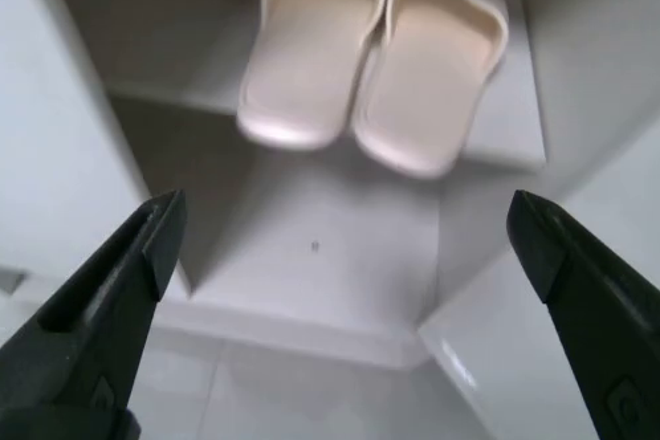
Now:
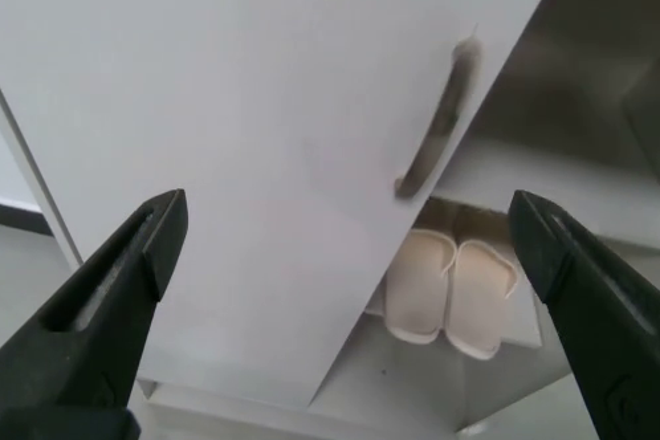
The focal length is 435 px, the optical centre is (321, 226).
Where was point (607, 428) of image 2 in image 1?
on the gripper
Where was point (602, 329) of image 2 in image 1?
on the gripper
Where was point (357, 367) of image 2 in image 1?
[274, 239]
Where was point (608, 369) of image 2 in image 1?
on the gripper
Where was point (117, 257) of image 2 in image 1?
on the gripper
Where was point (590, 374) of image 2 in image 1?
on the gripper
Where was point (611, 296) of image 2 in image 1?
on the gripper
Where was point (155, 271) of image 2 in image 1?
on the gripper
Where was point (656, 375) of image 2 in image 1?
on the gripper
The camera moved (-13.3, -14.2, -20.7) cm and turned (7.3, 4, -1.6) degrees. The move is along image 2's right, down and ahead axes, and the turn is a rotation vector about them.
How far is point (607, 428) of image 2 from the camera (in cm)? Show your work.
Match in image 1: it moves with the camera, so can't triangulate
Depth by eye ≈ 8.2 cm
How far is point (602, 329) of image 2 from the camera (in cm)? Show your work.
Match in image 1: it moves with the camera, so can't triangulate
Depth by eye ≈ 8.2 cm
